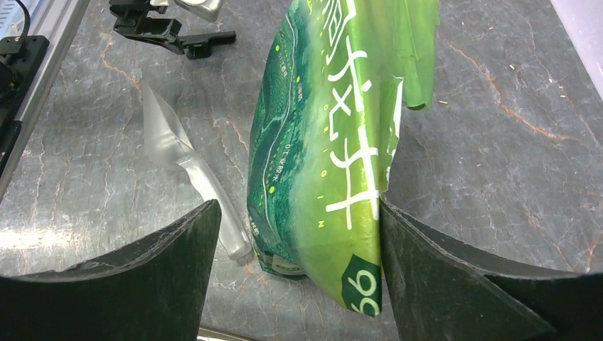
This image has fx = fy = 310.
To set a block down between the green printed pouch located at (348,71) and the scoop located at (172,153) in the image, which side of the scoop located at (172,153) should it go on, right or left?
right

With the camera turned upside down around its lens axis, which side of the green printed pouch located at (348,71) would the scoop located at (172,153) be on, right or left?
right

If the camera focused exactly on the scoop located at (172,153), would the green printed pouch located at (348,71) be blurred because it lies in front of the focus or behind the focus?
in front of the focus

